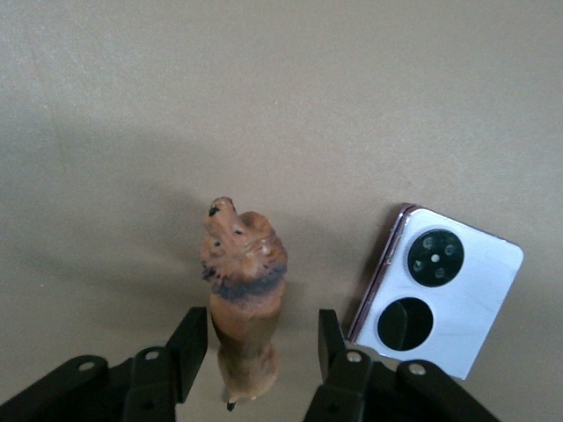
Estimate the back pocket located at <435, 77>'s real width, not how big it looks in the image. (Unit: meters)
not in the image

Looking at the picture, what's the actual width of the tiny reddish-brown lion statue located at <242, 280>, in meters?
0.028 metres

